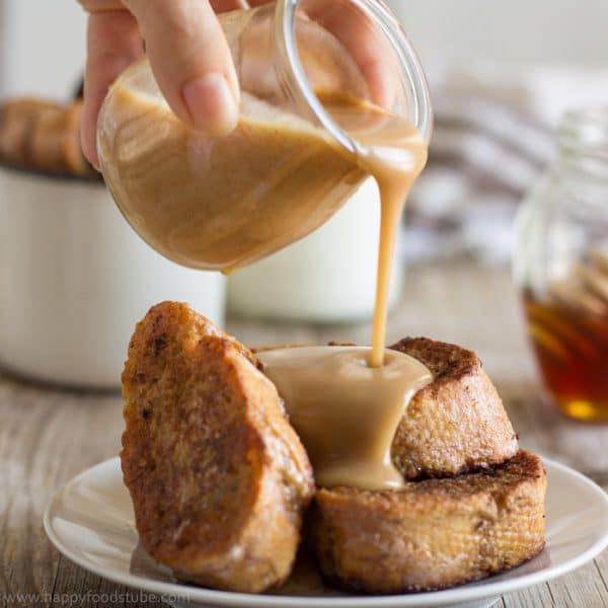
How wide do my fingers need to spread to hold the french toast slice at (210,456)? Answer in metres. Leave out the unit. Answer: 0.052
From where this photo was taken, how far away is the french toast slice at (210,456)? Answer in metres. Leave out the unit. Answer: 0.551
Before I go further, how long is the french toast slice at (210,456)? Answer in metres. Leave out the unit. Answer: 0.090
